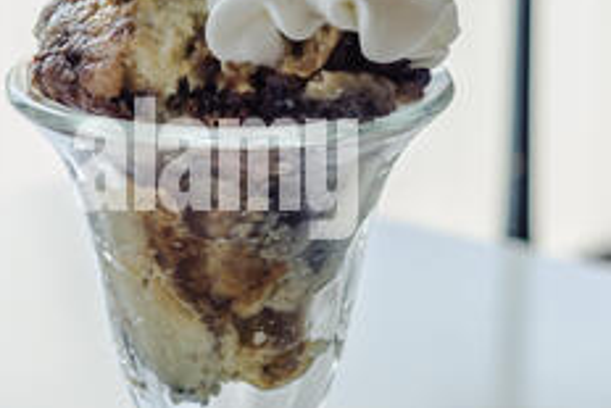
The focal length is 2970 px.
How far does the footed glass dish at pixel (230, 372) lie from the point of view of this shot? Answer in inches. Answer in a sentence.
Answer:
The picture puts the footed glass dish at pixel (230, 372) at a depth of 26.6 inches.
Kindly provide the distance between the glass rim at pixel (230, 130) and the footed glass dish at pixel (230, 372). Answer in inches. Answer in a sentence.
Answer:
A string stretched from the glass rim at pixel (230, 130) to the footed glass dish at pixel (230, 372) would measure 2.6 inches.
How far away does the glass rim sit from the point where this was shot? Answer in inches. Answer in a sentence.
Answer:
From the viewpoint of this photo, the glass rim is 25.1 inches away.
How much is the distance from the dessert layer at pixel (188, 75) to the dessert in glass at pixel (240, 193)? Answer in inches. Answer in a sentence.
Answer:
The actual distance between the dessert layer at pixel (188, 75) and the dessert in glass at pixel (240, 193) is close to 1.2 inches.
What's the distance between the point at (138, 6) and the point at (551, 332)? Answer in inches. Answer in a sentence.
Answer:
The direct distance between the point at (138, 6) and the point at (551, 332) works out to 10.4 inches.
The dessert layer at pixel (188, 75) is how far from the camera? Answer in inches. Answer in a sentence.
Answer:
From where the picture was taken, the dessert layer at pixel (188, 75) is about 25.9 inches away.
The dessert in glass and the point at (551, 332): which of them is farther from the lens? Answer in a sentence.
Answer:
Of the dessert in glass and the point at (551, 332), the one sitting further away is the point at (551, 332).
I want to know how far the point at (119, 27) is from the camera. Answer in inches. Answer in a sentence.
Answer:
The point at (119, 27) lies at roughly 26.2 inches from the camera.
